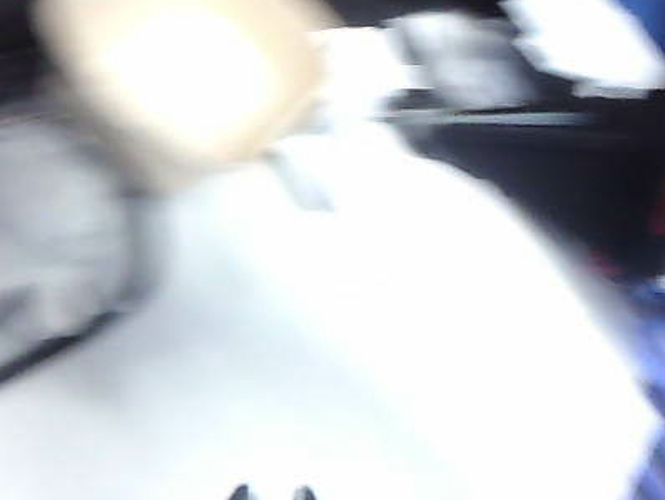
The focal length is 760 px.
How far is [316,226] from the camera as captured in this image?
0.47m

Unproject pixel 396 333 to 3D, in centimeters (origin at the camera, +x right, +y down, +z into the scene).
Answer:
(3.9, 5.0, 46.4)

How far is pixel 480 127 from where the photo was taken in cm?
23.9

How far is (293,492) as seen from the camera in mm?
352

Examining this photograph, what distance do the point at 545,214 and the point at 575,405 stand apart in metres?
0.35

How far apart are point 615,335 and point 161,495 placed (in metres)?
0.47

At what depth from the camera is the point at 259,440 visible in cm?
35.5

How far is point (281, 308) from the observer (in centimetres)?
41.2

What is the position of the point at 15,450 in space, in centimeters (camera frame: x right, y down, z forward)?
(-11.4, 7.2, 28.2)

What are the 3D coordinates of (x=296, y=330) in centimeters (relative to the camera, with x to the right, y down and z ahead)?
(-1.9, 4.3, 41.1)

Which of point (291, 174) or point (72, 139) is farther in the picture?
point (291, 174)

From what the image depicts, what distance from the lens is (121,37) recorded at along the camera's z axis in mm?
374

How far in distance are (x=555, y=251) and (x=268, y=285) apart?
35.4cm

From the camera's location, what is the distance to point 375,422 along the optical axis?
1.349ft

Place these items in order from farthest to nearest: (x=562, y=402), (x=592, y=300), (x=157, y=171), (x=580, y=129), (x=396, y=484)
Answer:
(x=592, y=300) → (x=562, y=402) → (x=396, y=484) → (x=157, y=171) → (x=580, y=129)

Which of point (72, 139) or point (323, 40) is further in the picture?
point (323, 40)

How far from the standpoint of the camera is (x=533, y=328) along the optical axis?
1.887 feet

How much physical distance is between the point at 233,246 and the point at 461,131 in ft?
0.66

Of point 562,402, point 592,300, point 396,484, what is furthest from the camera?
point 592,300

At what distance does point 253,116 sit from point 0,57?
0.460 ft

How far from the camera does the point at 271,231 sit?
17.38 inches

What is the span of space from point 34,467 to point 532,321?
39.5 centimetres

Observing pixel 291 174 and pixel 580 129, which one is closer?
pixel 580 129
